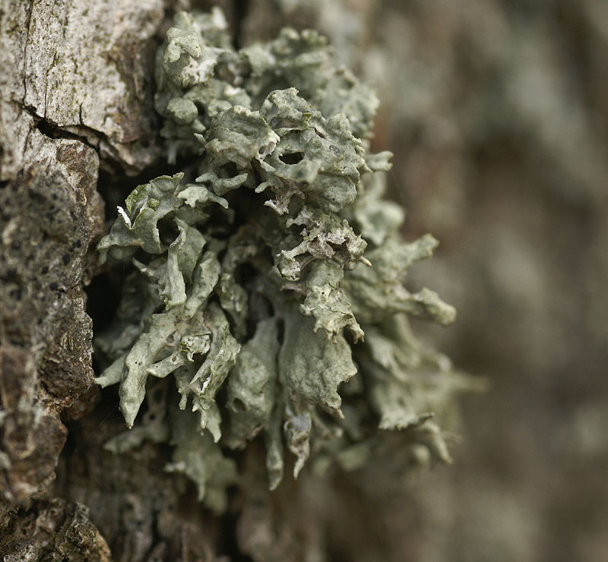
How far does the camera sit from the lichen clump, in inches? Format: JSON

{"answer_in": 3.9}

How far does the camera sit from pixel (264, 180), in inches? Format: JSON

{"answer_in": 3.6}

Camera-to-pixel (15, 96) range, in inches? Format: JSON

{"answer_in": 3.4}

Judging from the image, how far is the lichen clump at pixel (270, 272) from pixel (115, 144), in inches? Format: JSON

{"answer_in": 0.8}

What's the straight distance from pixel (204, 108) over to pixel (264, 180), in inches? Format: JSON

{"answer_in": 0.4}

Please tell me the depth of pixel (115, 144) as seen from the camera. Measure in inches. Format: JSON

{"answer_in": 3.7}

Depth reading at pixel (204, 108), in inches? Format: JSON

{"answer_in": 3.8}

